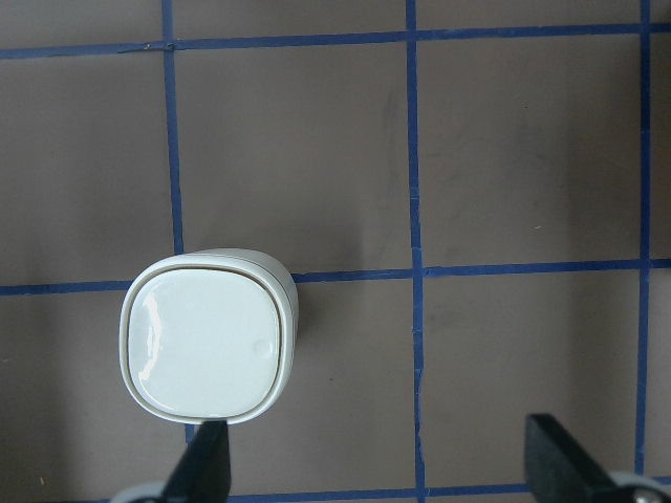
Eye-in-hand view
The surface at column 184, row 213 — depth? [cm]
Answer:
approx. 48.9 centimeters
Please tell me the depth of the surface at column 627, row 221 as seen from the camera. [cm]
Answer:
approx. 49.4 centimeters
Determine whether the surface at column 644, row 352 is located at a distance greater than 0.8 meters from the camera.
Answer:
no
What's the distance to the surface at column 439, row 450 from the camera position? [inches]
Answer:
approx. 20.3 inches
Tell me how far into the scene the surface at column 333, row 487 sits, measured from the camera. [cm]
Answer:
approx. 51.7 centimeters
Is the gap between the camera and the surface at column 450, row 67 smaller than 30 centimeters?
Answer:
no
